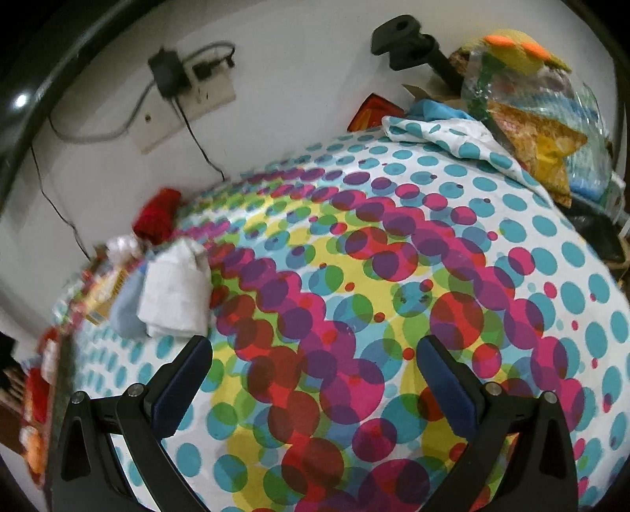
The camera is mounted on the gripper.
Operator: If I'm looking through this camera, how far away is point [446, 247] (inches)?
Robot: 5.7 inches.
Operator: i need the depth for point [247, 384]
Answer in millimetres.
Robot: 129 millimetres.
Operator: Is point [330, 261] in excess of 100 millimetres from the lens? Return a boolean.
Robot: True
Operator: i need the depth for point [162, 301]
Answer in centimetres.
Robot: 14.9 centimetres.
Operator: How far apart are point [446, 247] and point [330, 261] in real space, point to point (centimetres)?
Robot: 8.3 centimetres.
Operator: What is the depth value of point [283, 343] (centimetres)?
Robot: 14.2 centimetres.
